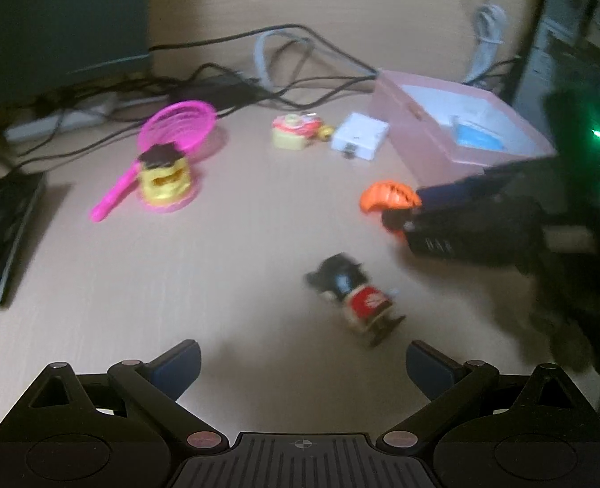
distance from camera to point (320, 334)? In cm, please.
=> approximately 20.1 cm
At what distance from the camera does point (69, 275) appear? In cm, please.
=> approximately 20.9 cm
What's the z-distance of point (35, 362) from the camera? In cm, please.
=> approximately 15.9 cm
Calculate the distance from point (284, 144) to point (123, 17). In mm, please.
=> approximately 224 mm
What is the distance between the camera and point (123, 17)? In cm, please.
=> approximately 23.4 cm
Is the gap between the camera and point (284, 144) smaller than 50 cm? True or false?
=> true
